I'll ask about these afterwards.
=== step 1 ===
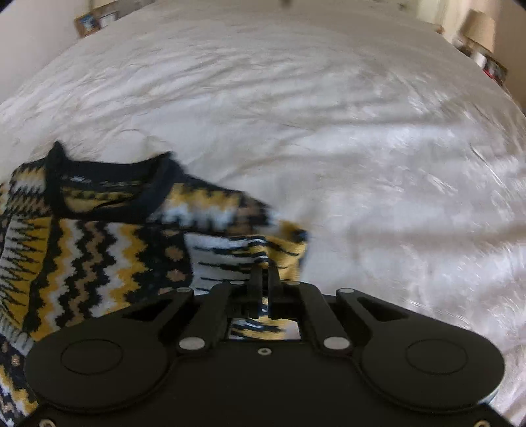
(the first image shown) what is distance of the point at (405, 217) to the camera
196 mm

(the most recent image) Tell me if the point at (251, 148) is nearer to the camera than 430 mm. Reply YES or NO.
YES

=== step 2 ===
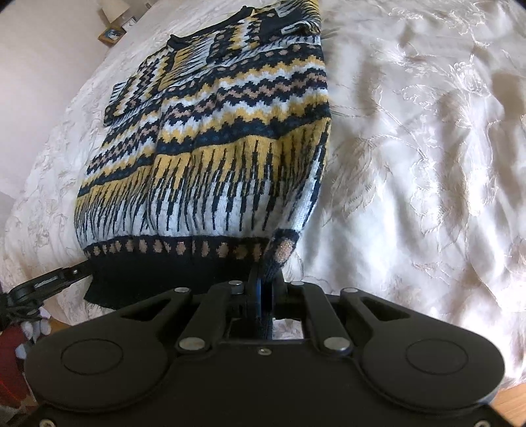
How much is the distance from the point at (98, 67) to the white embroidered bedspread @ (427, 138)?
1158 mm

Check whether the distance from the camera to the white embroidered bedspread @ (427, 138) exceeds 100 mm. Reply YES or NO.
YES

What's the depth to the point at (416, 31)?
186 mm

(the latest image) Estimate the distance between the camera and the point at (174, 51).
389 mm

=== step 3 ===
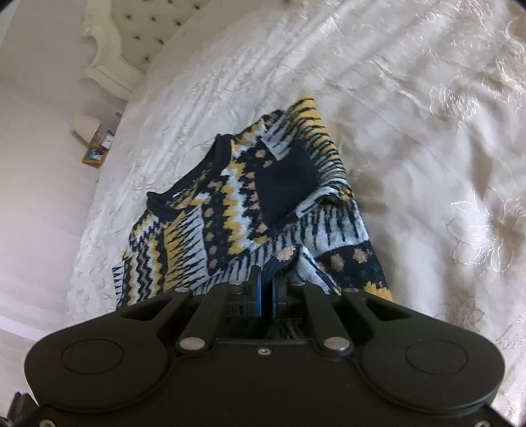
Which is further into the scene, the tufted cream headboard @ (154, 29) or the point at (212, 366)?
The tufted cream headboard @ (154, 29)

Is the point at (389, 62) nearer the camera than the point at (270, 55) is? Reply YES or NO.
YES

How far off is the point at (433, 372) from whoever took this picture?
37 mm

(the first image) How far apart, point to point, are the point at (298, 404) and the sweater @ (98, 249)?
185 mm

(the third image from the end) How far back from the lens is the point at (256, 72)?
331 mm

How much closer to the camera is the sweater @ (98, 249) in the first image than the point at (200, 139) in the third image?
244 mm

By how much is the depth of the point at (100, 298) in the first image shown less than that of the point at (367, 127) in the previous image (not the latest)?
29 mm

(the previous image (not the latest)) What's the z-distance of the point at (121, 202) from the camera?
247 mm

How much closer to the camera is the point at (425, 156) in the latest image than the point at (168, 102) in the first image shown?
123 mm

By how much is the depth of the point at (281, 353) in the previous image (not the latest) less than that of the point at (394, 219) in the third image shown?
106 mm

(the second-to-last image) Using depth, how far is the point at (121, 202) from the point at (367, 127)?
264 mm

